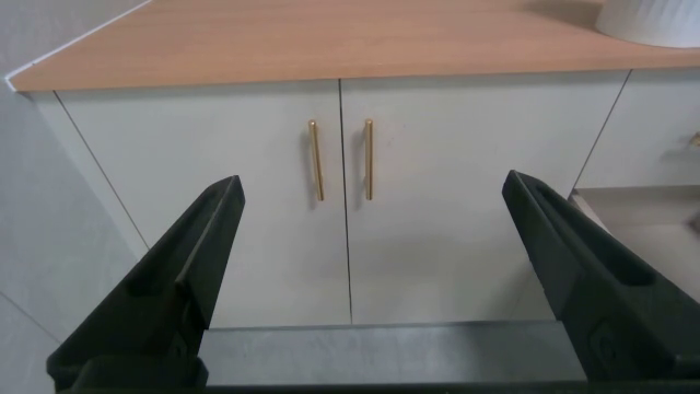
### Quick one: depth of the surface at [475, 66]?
Its depth is about 466 millimetres.

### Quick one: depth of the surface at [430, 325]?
Its depth is about 998 millimetres.

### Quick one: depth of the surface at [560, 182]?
Its depth is about 610 millimetres.

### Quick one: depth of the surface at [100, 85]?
Its depth is about 469 millimetres.

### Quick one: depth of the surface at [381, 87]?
Its depth is about 490 millimetres.

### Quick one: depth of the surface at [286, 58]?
Its depth is about 490 millimetres.

